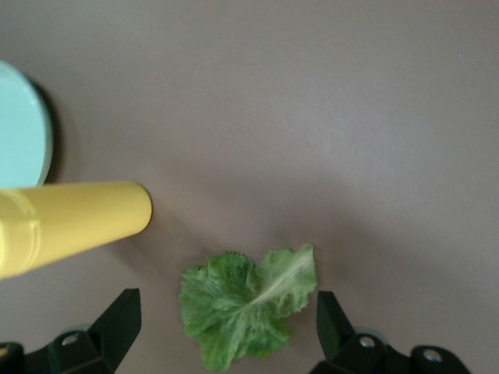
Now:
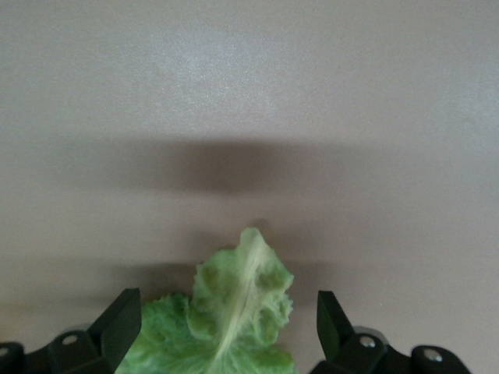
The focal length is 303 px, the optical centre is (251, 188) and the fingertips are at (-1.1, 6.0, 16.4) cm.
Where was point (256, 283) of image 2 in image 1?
[295, 275]
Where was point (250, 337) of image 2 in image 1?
[274, 305]
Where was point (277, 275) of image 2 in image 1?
[309, 278]
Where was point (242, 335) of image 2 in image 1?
[270, 300]
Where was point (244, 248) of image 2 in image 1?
[300, 252]
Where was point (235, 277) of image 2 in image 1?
[286, 266]
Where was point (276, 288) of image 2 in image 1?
[304, 285]
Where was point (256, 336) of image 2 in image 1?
[277, 307]
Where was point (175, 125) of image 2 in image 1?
[301, 172]
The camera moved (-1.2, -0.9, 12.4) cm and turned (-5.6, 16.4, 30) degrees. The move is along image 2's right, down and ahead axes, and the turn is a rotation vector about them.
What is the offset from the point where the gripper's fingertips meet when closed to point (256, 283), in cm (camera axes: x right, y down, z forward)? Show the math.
In image 1: (295, 275)
Lens distortion: small
Corrected for the turn = (295, 275) rotated by (5.6, -16.4, -30) degrees = (240, 233)
Disparity in y = 233 − 283 = -50 px
Pixels from centre = 233 − 188 = 45 px
Depth = (focal length × move down − pixels from centre × move ahead) ÷ disparity = (303 × (-0.9) − 45 × 12.4) ÷ (-50) = (-272.7 − 558) ÷ (-50) = -830.7 ÷ (-50) = 16.6 cm
Right of the camera = (x − centre x) × depth ÷ focal length = (256 − 251) × 16.6 ÷ 303 = 0.3 cm
Down from the camera = (y − centre y) × depth ÷ focal length = (283 − 188) × 16.6 ÷ 303 = 5.2 cm
From the fingertips = (right, down, depth) − fingertips = (0.3, 5.2, 16.6) − (-1.1, 6.0, 16.4) = (1.4, -0.8, 0.2) cm
Is that point where the fingertips would close? yes
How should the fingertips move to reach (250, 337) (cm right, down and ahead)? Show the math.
In image 1: (274, 305)
Lens distortion: small
Corrected for the turn = (274, 305) rotated by (5.6, -16.4, -30) degrees = (237, 268)
Disparity in y = 268 − 337 = -69 px
Pixels from centre = 268 − 188 = 80 px
Depth = (focal length × move down − pixels from centre × move ahead) ÷ disparity = (303 × (-0.9) − 80 × 12.4) ÷ (-69) = (-272.7 − 992) ÷ (-69) = -1264.7 ÷ (-69) = 18.3 cm
Right of the camera = (x − centre x) × depth ÷ focal length = (250 − 251) × 18.3 ÷ 303 = -0.1 cm
Down from the camera = (y − centre y) × depth ÷ focal length = (337 − 188) × 18.3 ÷ 303 = 9.0 cm
From the fingertips = (right, down, depth) − fingertips = (-0.1, 9.0, 18.3) − (-1.1, 6.0, 16.4) = (1.0, 3.0, 1.9) cm
Is that point where the fingertips would close? no
